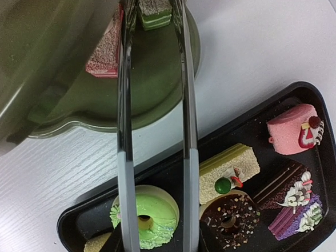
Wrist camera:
From where the picture was taken, the chocolate doughnut at (230, 219) is about 18 cm away.
The scene depth at the green layered cake at (154, 10) is 15 cm.
From the lens, the pink roll at (293, 137) is about 16 cm away.
Of the two, the spot at pixel (305, 248) and the cream slice at (230, 167), the farther is the spot at pixel (305, 248).
From the viewpoint of this photo, the purple cake at (296, 216) is 18 cm away.
The segment joining the purple cake at (296, 216) and the green layered cake at (154, 10) has a length of 27 cm.
